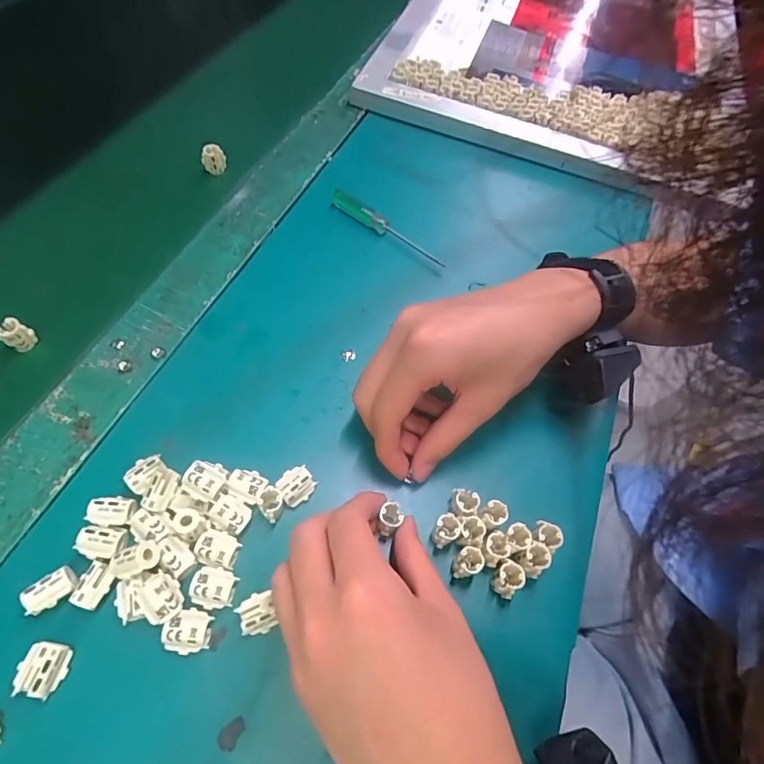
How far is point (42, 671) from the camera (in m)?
0.22
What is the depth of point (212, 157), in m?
0.42
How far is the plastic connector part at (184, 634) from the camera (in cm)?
24.0
